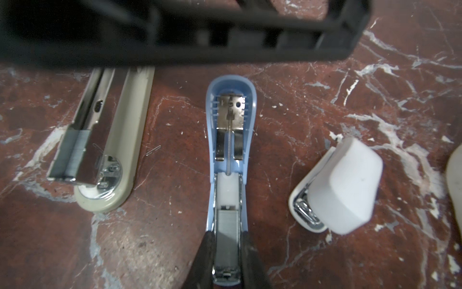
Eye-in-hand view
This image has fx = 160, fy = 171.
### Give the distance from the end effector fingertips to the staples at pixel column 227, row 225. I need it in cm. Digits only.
1.1

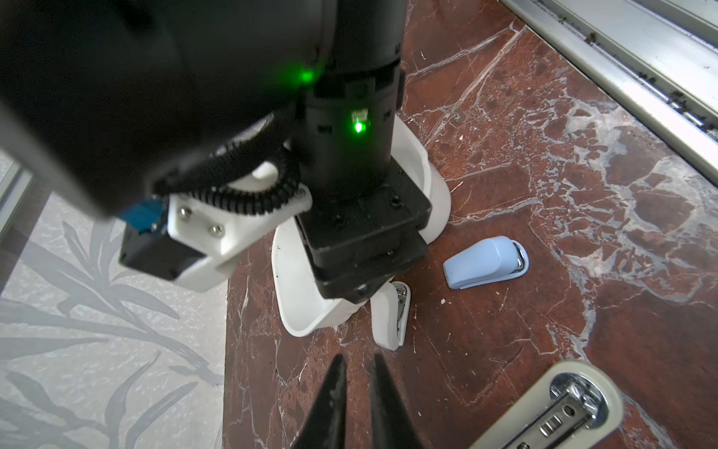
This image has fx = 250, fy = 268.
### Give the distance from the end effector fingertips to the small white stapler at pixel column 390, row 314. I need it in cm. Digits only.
15.4

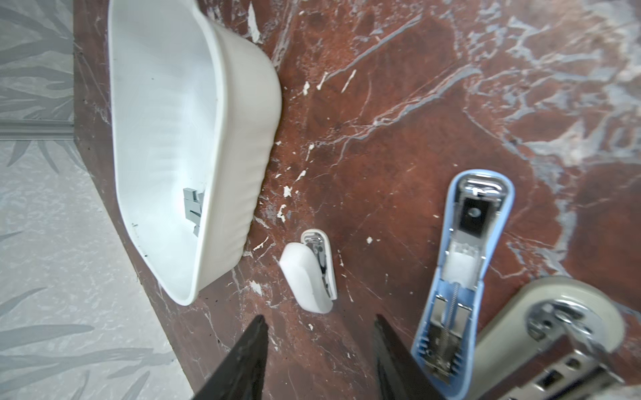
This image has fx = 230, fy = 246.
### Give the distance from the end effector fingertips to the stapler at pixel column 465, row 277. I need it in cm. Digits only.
8.7

